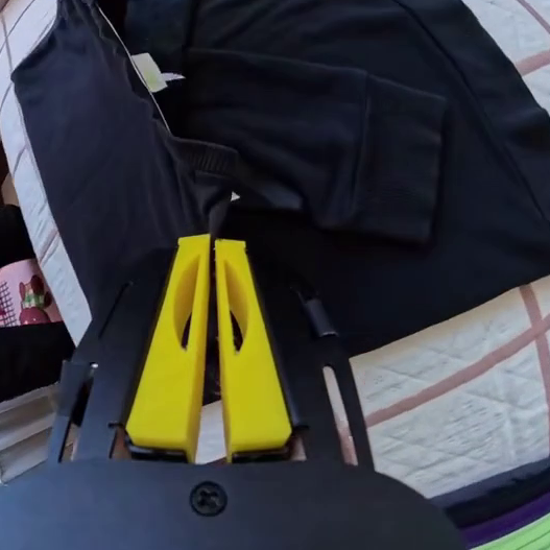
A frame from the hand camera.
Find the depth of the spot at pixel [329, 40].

6.4 inches

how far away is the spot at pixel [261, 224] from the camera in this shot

7.7 inches

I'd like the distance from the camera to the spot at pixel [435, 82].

6.0 inches

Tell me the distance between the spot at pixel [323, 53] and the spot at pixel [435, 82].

3.0 inches

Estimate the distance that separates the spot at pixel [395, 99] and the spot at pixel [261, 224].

4.7 inches

